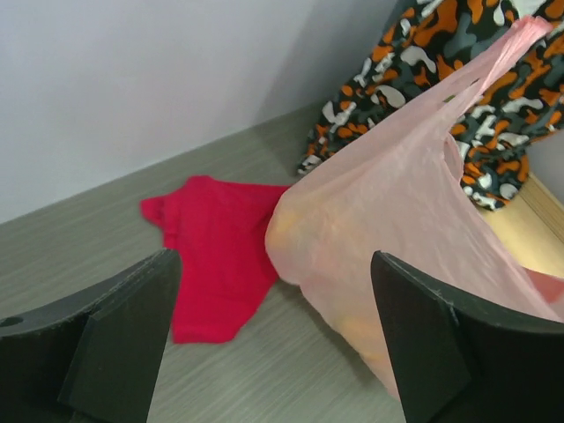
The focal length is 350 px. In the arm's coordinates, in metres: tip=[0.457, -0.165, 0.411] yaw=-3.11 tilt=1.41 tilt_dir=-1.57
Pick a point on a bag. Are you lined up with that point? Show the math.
Bag: pixel (389, 194)
Spot straight below the gripper: (223, 366)
Gap right in the image ~ 0.124 m
Gap up in the image ~ 0.114 m
Image right, in the arm's axes = (cos(yaw), sin(yaw)) = (cos(-3.11), sin(-3.11)) = (-1.000, -0.032)
Image up, in the arm's axes = (-sin(yaw), cos(yaw)) = (0.032, -1.000)
Move = gap right * image right + gap up * image up = 0.124 * (-1.000, -0.032) + 0.114 * (0.032, -1.000) = (-0.120, -0.118) m
New position = tip + move = (0.457, -0.165) + (-0.120, -0.118) = (0.337, -0.283) m
Distance to move = sqrt((-0.120)**2 + (-0.118)**2) = 0.168 m
Lined up (within 0.02 m)? 0.168 >= 0.02, so no
